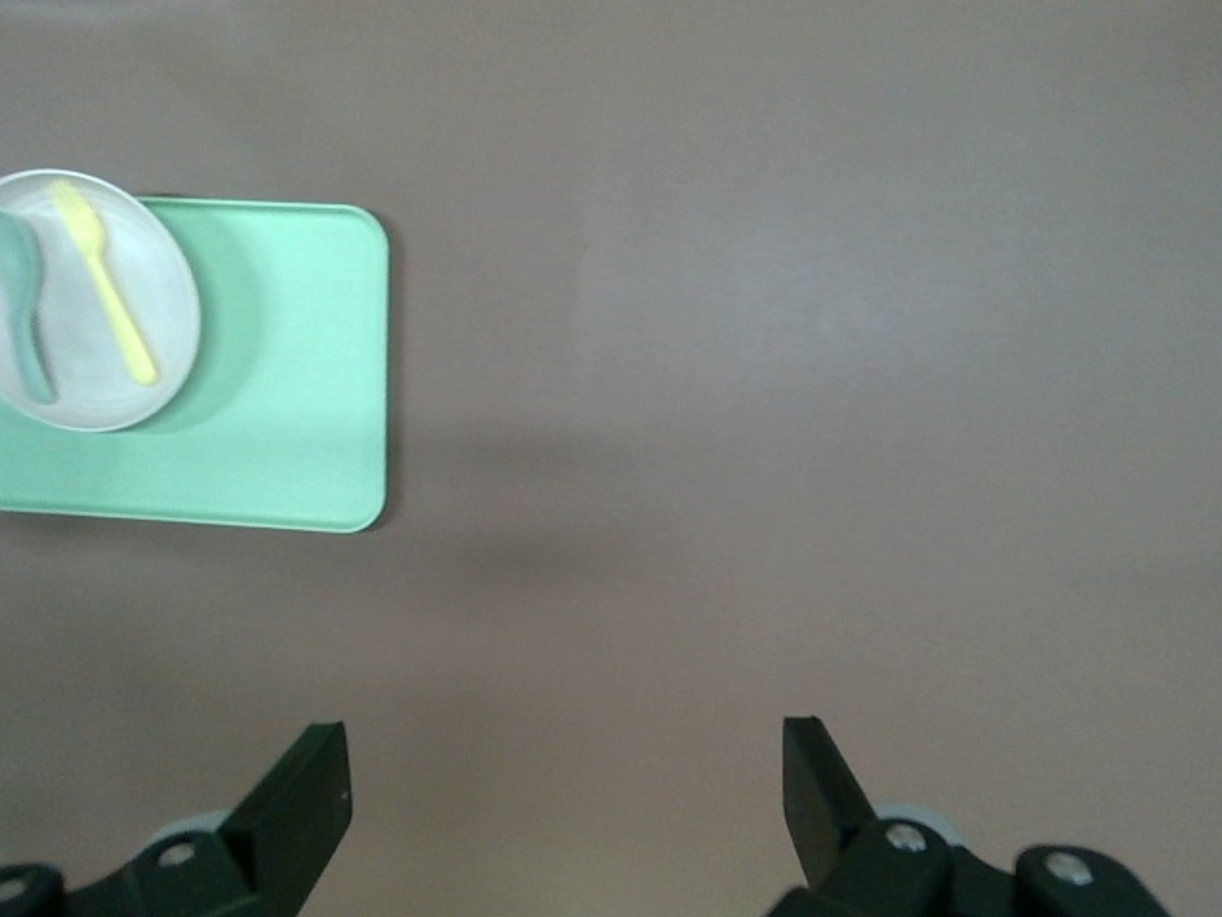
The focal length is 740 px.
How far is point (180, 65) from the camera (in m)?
0.58
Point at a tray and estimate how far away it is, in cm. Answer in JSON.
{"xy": [270, 440], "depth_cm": 61.8}
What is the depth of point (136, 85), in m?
0.59
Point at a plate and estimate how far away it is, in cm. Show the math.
Location: (100, 400)
Endpoints: (100, 180), (100, 430)
Span in pixels = 430 - 180 = 250 px
True span: about 20.2 cm
Depth = focal length * true span / span in pixels = 740 * 20.2 / 250 = 59.8 cm
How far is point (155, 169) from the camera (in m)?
0.60
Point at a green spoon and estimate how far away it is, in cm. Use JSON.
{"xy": [20, 247], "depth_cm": 59.1}
